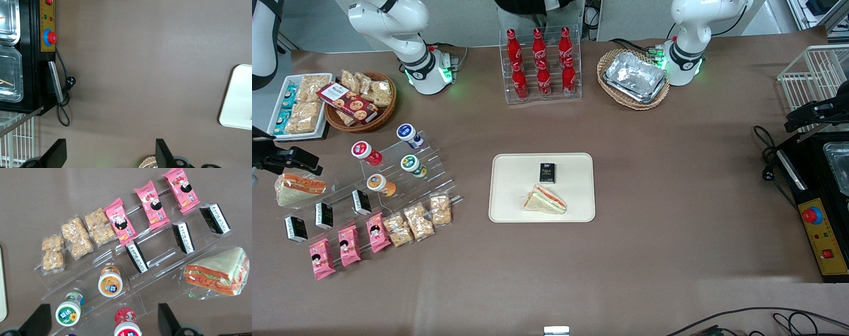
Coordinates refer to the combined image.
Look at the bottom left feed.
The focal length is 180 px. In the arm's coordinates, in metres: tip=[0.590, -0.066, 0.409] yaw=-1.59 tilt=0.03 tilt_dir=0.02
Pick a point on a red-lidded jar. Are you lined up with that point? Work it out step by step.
Red-lidded jar: at (127, 333)
Going straight down, the gripper lands at: (115, 247)
Gap right in the image: about 0.025 m
Gap up in the image: about -0.146 m
Image right, in the arm's axes = (cos(yaw), sin(yaw)) = (cos(-1.59), sin(-1.59)) = (-0.019, -1.000)
Image up, in the arm's axes = (-sin(yaw), cos(yaw)) = (1.000, -0.019)
Move = gap right * image right + gap up * image up = 0.025 * (-0.019, -1.000) + (-0.146) * (1.000, -0.019) = (-0.146, -0.022) m
New position = tip + move = (0.590, -0.066) + (-0.146, -0.022) = (0.444, -0.088) m
Length of the move = sqrt((-0.146)^2 + (-0.022)^2) = 0.148 m
Lined up (within 0.02 m)? 0.148 >= 0.02, so no
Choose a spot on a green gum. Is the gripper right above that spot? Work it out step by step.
Green gum: at (69, 311)
Going straight down, the gripper lands at: (115, 247)
Gap right in the image: about -0.105 m
Gap up in the image: about -0.125 m
Image right, in the arm's axes = (cos(yaw), sin(yaw)) = (cos(-1.59), sin(-1.59)) = (-0.019, -1.000)
Image up, in the arm's axes = (-sin(yaw), cos(yaw)) = (1.000, -0.019)
Move = gap right * image right + gap up * image up = -0.105 * (-0.019, -1.000) + (-0.125) * (1.000, -0.019) = (-0.123, 0.107) m
New position = tip + move = (0.590, -0.066) + (-0.123, 0.107) = (0.467, 0.041) m
Length of the move = sqrt((-0.123)^2 + 0.107^2) = 0.163 m
Lined up (within 0.02 m)? 0.163 >= 0.02, so no
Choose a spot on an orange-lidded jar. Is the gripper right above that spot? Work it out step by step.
Orange-lidded jar: at (110, 284)
Going straight down, the gripper lands at: (115, 247)
Gap right in the image: about -0.009 m
Gap up in the image: about -0.064 m
Image right, in the arm's axes = (cos(yaw), sin(yaw)) = (cos(-1.59), sin(-1.59)) = (-0.019, -1.000)
Image up, in the arm's axes = (-sin(yaw), cos(yaw)) = (1.000, -0.019)
Move = gap right * image right + gap up * image up = -0.009 * (-0.019, -1.000) + (-0.064) * (1.000, -0.019) = (-0.064, 0.010) m
New position = tip + move = (0.590, -0.066) + (-0.064, 0.010) = (0.526, -0.056) m
Length of the move = sqrt((-0.064)^2 + 0.010^2) = 0.065 m
Lined up (within 0.02 m)? 0.065 >= 0.02, so no
